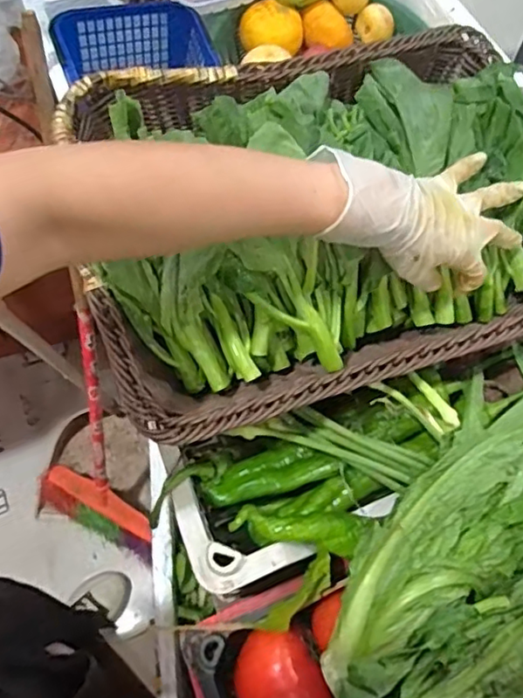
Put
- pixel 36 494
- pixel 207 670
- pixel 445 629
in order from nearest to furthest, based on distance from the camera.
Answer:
pixel 445 629
pixel 207 670
pixel 36 494

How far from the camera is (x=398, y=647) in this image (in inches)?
16.08

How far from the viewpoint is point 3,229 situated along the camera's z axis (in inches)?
10.47

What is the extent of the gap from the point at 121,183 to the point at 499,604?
38.1 cm

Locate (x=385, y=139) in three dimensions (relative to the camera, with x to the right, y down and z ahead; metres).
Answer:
(0.096, -0.164, 0.442)

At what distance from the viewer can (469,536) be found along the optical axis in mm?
433

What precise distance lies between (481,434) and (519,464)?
0.035 metres

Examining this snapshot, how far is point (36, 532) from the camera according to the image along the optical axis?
4.665ft

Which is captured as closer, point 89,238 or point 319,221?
point 89,238

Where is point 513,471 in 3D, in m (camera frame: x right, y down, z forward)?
(0.195, 0.091, 0.470)

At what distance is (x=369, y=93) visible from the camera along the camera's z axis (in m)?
0.429

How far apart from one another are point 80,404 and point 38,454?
0.148 metres

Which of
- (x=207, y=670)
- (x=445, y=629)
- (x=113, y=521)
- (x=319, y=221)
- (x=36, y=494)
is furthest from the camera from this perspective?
(x=36, y=494)

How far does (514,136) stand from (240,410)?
0.997ft

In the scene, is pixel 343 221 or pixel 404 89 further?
pixel 404 89

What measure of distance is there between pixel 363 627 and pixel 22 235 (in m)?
0.326

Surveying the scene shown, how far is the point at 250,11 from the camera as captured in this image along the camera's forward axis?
736mm

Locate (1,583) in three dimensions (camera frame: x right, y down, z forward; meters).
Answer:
(-0.243, 0.214, 0.592)

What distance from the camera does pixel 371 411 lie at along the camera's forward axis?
0.518 meters

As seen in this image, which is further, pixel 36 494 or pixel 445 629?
pixel 36 494

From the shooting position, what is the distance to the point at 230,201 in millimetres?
326

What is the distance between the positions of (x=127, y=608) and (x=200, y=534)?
1.021 meters

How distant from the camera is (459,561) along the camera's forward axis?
419 millimetres
